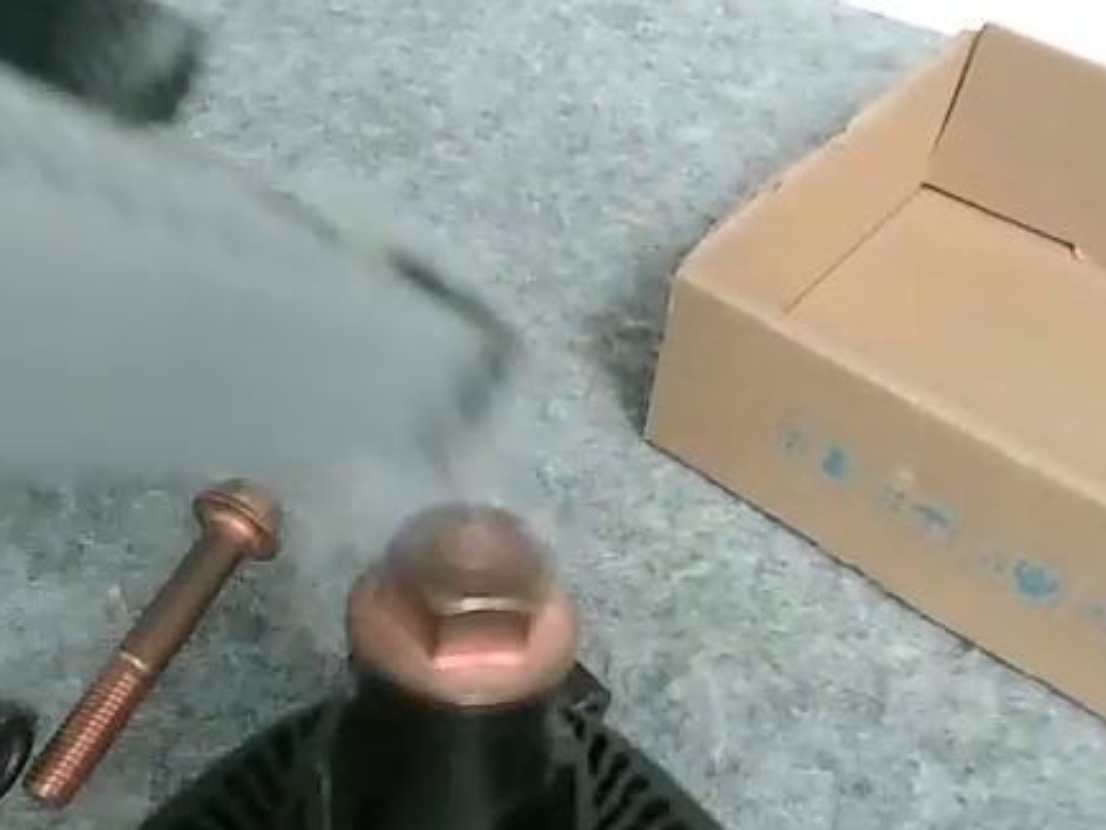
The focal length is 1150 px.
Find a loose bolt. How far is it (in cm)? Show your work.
Pixel: (154, 639)
Endpoints: (49, 803), (260, 486)
Size in pixels = √((260 - 49)² + (803 - 486)²) = 381 px
Actual size ≈ 7.6 cm
Depth = focal length · actual size / size in pixels = 1150 · 7.6 / 381 = 22.9 cm
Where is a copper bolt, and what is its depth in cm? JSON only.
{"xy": [455, 606], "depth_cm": 9.8}
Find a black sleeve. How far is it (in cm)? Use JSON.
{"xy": [445, 790], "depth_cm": 10.4}
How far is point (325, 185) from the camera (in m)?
0.340
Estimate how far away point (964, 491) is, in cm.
22.3
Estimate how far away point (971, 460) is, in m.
0.219
